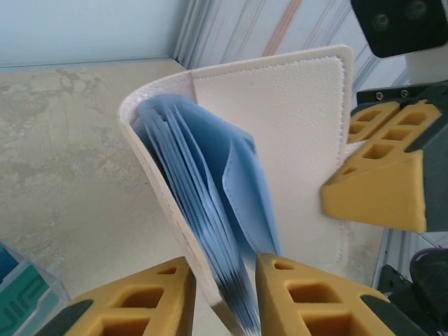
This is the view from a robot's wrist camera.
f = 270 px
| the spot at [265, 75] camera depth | 9 cm. |
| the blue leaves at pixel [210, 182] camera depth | 8 cm. |
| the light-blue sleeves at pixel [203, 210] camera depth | 8 cm. |
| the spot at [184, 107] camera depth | 8 cm. |
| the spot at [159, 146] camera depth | 7 cm. |
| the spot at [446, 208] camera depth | 11 cm. |
